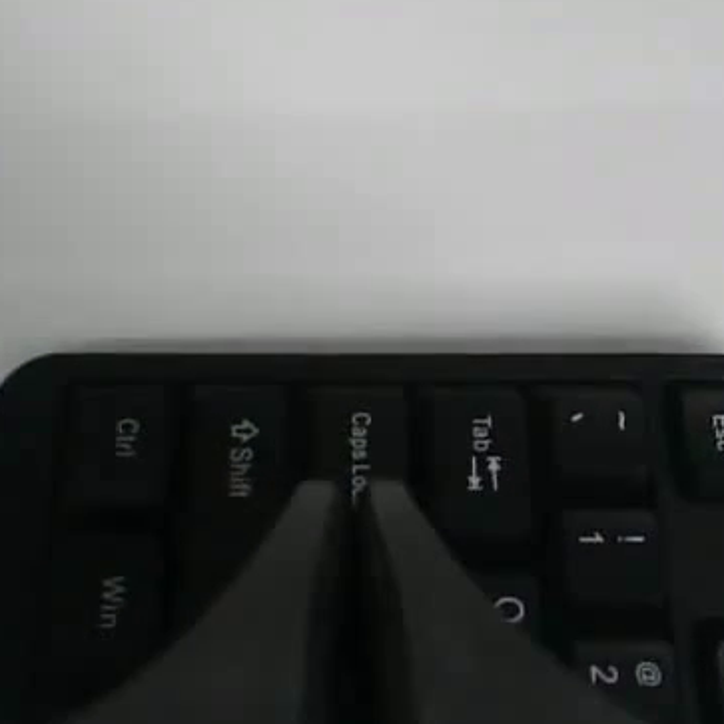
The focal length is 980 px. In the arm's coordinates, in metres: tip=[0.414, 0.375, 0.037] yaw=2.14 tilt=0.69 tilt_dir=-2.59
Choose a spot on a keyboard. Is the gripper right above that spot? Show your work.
Keyboard: at (639, 517)
Where the gripper would land: (339, 620)
Gap right in the picture ≈ 0.045 m
Gap up in the picture ≈ 0.015 m
Picture right, in the arm's axes = (cos(yaw), sin(yaw)) = (cos(2.14), sin(2.14)) = (-0.539, 0.842)
Picture up, in the arm's axes = (-sin(yaw), cos(yaw)) = (-0.842, -0.539)
Move = gap right * picture right + gap up * picture up = 0.045 * (-0.539, 0.842) + 0.015 * (-0.842, -0.539) = (-0.037, 0.030) m
Target = tip + move = (0.414, 0.375) + (-0.037, 0.030) = (0.377, 0.405) m
Distance to move = sqrt((-0.037)^2 + 0.030^2) = 0.048 m
Lined up (within 0.02 m)? 0.048 >= 0.02, so no
